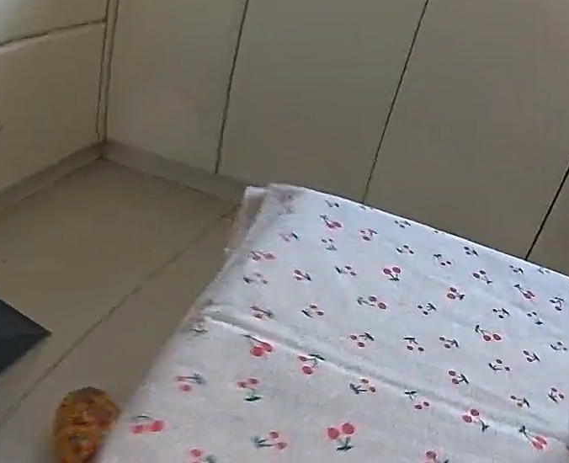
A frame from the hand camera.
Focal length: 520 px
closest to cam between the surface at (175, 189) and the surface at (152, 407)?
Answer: the surface at (152, 407)
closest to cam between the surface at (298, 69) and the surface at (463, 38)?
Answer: the surface at (463, 38)
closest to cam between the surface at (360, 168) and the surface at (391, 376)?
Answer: the surface at (391, 376)
